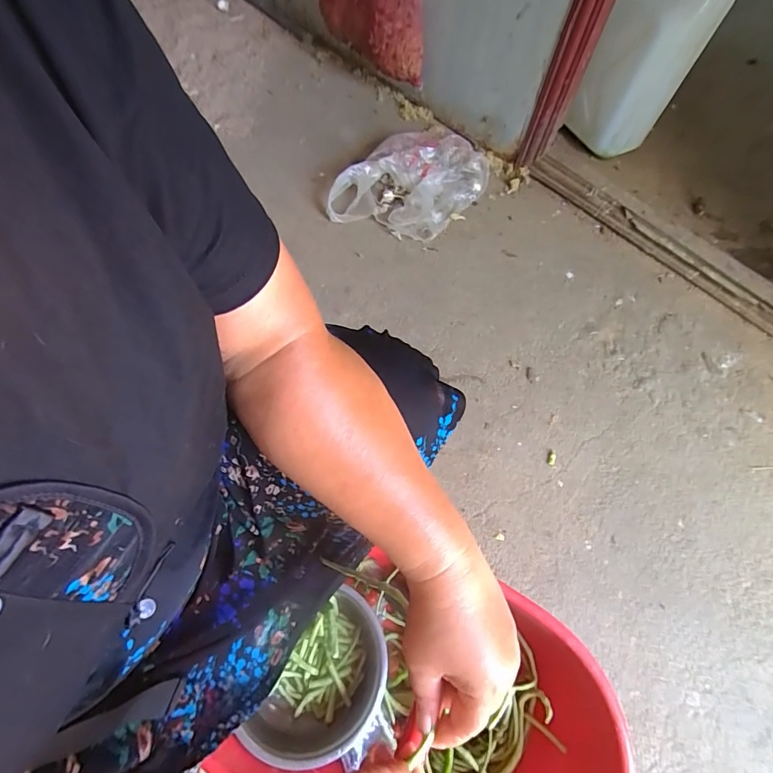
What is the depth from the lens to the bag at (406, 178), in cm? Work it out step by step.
Opposite edges: (331, 185), (487, 184)
Actual size across the line of sight ≈ 37.4 cm
Apparent size = sqrt((487 - 331)^2 + (185 - 184)^2) = 156 px
Focal length ≈ 420 px
Distance from the camera = focal length * actual size / apparent size = 420 * 37.4 / 156 = 100.7 cm
